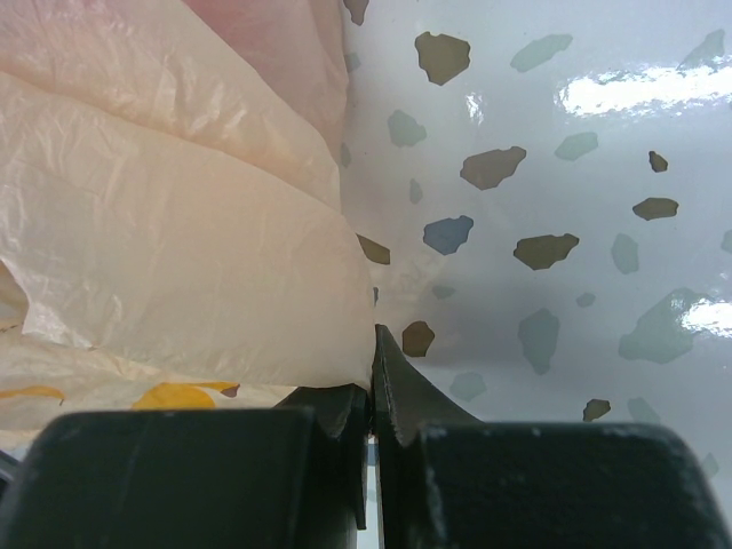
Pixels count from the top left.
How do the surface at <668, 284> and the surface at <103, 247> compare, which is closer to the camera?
The surface at <103, 247>.
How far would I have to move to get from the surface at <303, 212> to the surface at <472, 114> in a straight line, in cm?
Approx. 6.6 centimetres.
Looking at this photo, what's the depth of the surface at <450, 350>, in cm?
Approx. 16.4 centimetres.
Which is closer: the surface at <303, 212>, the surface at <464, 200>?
The surface at <303, 212>.
